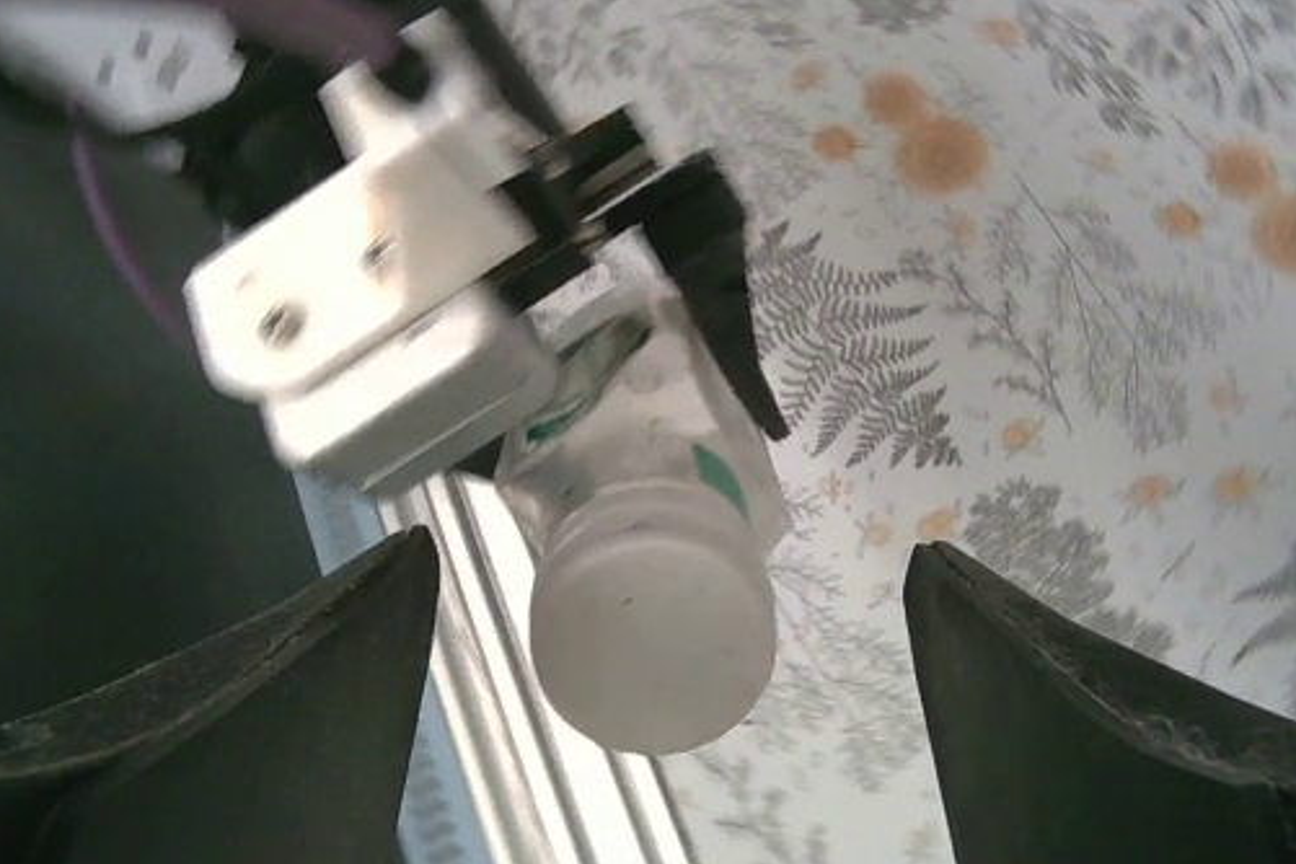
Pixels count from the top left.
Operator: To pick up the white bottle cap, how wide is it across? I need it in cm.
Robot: The white bottle cap: about 3.7cm.
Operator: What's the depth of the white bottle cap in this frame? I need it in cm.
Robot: It's about 15.4cm away.
